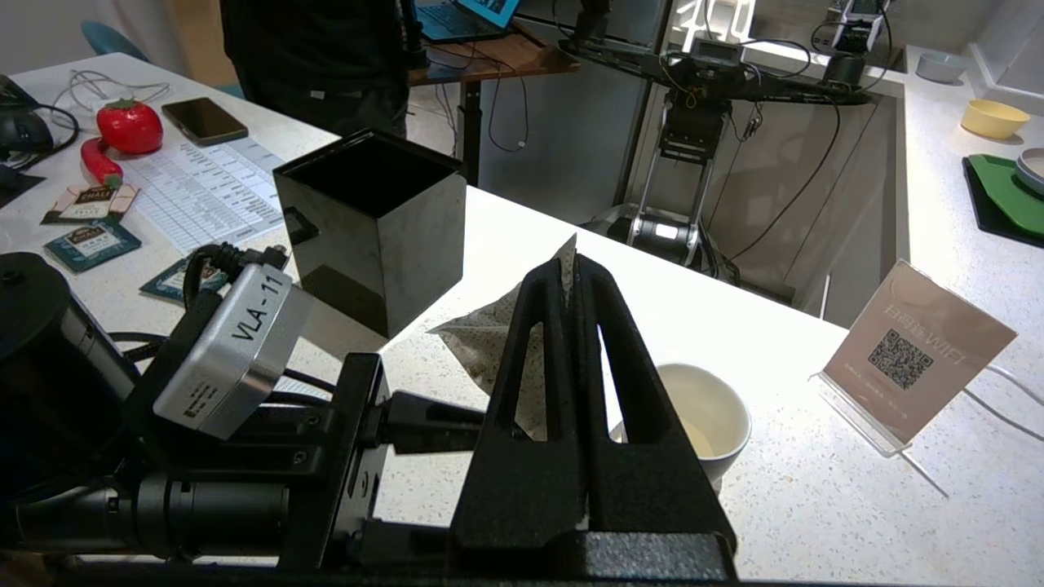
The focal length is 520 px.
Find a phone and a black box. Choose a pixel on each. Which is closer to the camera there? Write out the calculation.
Phone: at (208, 125), depth ≈ 84.9 cm
Black box: at (371, 192), depth ≈ 60.0 cm
Comparison: 60.0 < 84.9
Closer to the camera: black box
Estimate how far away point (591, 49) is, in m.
1.261
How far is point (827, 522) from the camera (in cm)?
43.4
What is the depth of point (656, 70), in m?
1.266
